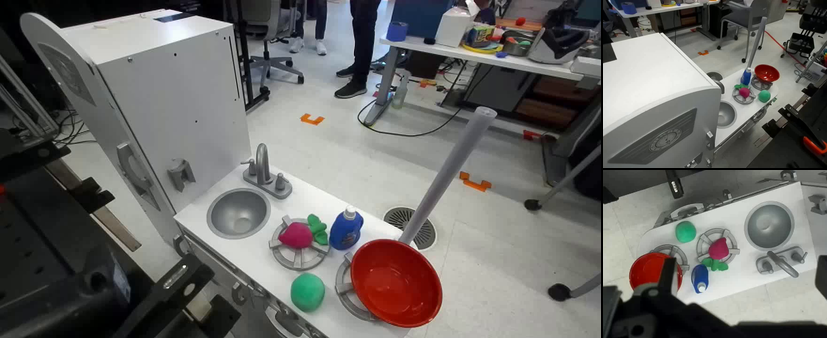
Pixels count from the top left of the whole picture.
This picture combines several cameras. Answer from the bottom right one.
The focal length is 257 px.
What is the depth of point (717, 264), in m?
0.827
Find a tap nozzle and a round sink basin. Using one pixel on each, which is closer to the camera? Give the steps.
Tap nozzle: at (782, 264), depth ≈ 75.3 cm
Round sink basin: at (770, 225), depth ≈ 89.0 cm
Comparison: 75.3 < 89.0
Closer: tap nozzle
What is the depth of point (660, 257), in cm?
81.2
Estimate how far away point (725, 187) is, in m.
1.284
